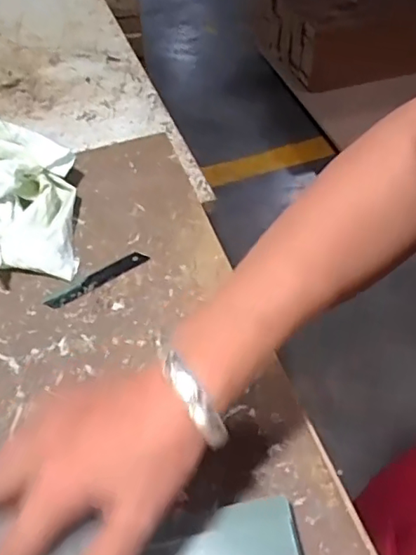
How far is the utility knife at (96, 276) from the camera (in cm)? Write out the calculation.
Opposite edges: (46, 306), (144, 254)
Actual span parallel to the image plane ≈ 10.2 cm
Span in the image = sqrt((144 - 46)^2 + (306 - 254)^2) = 111 px
Focal length ≈ 550 px
Distance from the camera = focal length * actual span / span in the image = 550 * 10.2 / 111 = 50.5 cm
